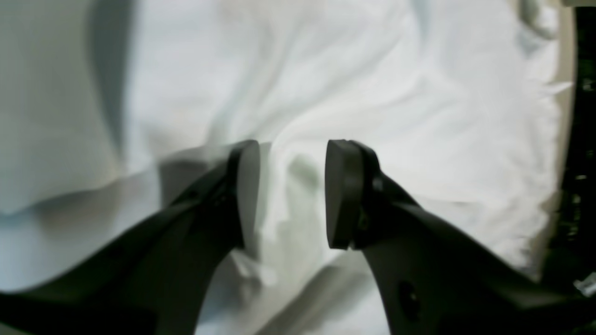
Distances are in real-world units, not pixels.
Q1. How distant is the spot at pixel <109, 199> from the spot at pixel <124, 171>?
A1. 0.6 in

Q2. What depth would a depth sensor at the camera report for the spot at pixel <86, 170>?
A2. The spot at pixel <86, 170> sits about 4.6 in away.

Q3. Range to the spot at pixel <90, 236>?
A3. About 4.7 in from the camera.

